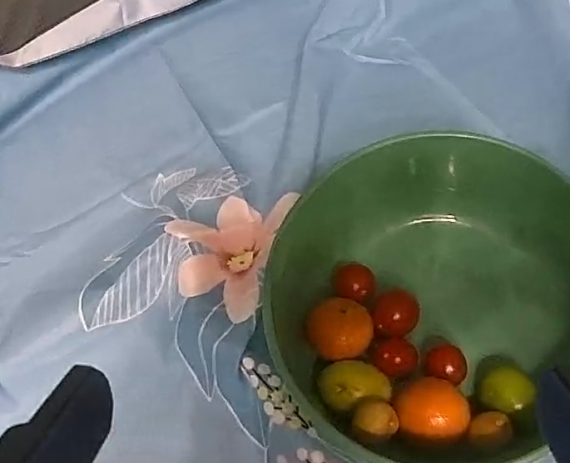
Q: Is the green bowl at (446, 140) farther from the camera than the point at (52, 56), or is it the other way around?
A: the point at (52, 56)
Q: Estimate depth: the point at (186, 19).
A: about 51 cm
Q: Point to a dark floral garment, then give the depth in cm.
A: I can't find the dark floral garment in this picture.
